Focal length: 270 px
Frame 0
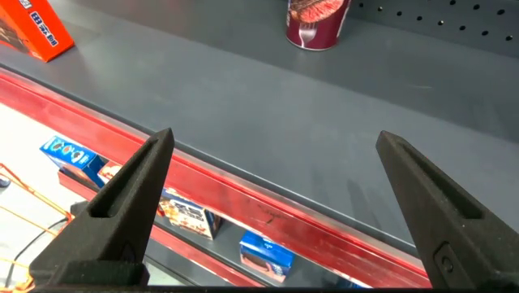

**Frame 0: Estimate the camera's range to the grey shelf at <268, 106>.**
28.8 cm.

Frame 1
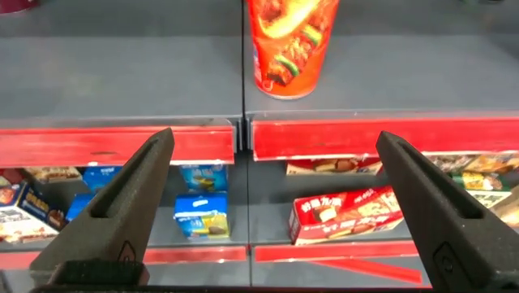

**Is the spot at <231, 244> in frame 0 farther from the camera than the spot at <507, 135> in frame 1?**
Yes.

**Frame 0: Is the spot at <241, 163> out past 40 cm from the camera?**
No.

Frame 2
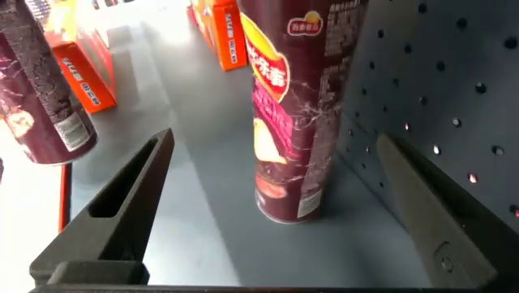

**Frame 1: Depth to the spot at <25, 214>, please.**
48.8 cm.

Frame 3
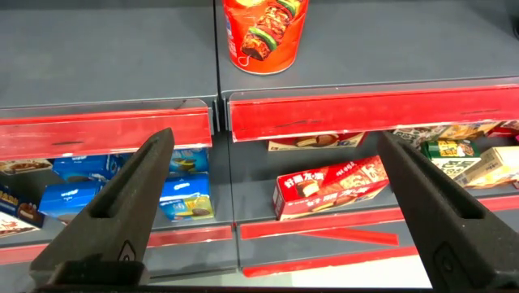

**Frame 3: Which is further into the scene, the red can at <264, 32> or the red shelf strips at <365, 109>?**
The red shelf strips.

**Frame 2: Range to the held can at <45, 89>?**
24.6 cm.

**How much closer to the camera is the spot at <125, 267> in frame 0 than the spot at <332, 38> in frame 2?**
5.2 cm.

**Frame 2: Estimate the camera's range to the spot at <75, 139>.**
28.4 cm.

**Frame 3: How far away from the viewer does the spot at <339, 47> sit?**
27.9 cm.

